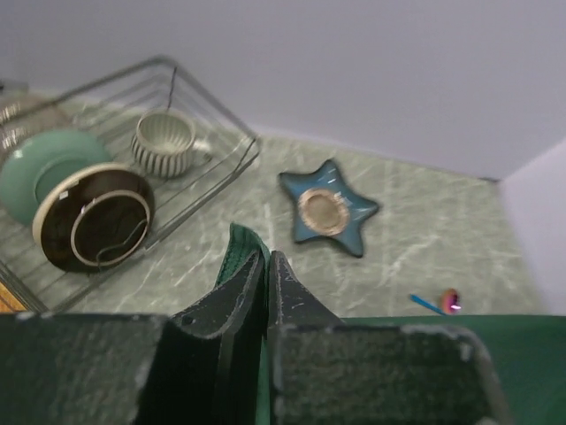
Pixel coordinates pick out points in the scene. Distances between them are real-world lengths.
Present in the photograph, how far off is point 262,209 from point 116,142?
0.937ft

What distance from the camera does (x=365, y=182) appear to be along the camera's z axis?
0.78 m

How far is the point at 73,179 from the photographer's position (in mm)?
412

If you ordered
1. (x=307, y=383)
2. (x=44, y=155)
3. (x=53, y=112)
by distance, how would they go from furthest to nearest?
(x=53, y=112) > (x=44, y=155) > (x=307, y=383)

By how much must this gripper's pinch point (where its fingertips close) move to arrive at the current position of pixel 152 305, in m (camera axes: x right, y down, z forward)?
(-0.187, 0.117, 0.366)

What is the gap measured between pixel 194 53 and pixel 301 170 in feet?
0.99

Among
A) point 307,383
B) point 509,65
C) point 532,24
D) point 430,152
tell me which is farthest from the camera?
point 430,152

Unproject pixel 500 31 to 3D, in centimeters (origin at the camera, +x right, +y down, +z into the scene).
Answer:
(35.3, -29.6, 55.3)

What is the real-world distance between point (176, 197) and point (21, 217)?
0.751ft

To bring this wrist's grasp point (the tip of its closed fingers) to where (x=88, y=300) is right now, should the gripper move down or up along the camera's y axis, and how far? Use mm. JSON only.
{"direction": "down", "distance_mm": 105}

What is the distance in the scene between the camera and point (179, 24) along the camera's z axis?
52.6 cm

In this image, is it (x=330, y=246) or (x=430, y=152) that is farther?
(x=430, y=152)

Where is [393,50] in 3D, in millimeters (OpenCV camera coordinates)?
(187, -276, 577)

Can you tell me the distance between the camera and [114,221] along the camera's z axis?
0.46 m

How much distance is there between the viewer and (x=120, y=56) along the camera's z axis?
573 mm

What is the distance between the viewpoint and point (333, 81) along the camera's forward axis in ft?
2.07

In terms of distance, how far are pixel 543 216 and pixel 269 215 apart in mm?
688

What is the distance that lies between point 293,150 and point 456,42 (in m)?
0.35

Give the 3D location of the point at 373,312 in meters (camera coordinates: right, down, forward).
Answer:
(0.168, 0.178, 0.631)

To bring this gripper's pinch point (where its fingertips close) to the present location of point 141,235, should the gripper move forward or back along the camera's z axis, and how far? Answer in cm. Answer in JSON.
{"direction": "forward", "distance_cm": 34.7}

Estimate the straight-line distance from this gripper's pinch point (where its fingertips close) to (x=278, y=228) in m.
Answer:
0.50

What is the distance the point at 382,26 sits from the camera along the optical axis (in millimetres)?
538

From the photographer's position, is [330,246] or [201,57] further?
[330,246]

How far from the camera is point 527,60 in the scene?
60.6cm

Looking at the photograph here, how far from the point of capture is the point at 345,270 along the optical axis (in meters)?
0.65

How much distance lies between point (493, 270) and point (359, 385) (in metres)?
0.90
